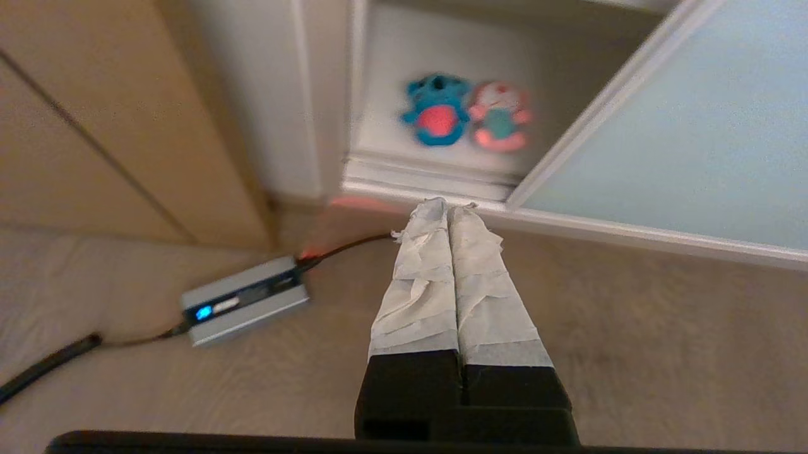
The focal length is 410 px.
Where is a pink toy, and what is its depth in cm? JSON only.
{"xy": [497, 111], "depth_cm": 92.5}
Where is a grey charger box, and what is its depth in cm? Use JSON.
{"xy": [248, 297], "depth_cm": 80.3}
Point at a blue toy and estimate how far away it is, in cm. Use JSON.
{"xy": [439, 118], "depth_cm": 89.3}
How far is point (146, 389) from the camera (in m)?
0.768
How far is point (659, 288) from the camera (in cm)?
99.6
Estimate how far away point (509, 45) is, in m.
1.081
